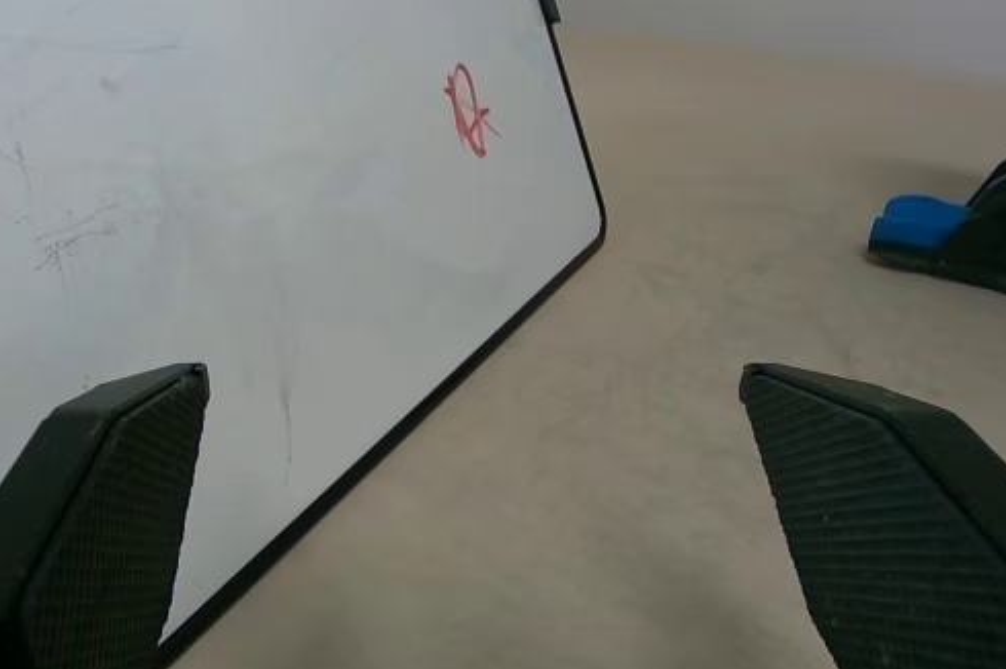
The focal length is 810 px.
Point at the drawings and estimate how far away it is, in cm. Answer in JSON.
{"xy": [465, 107], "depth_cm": 24.6}
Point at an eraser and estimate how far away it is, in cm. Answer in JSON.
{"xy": [918, 226], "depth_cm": 28.3}
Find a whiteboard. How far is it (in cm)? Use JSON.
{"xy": [146, 138], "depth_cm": 16.4}
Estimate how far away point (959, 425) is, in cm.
7.5
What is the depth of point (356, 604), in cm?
17.3
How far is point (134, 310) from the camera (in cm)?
15.9
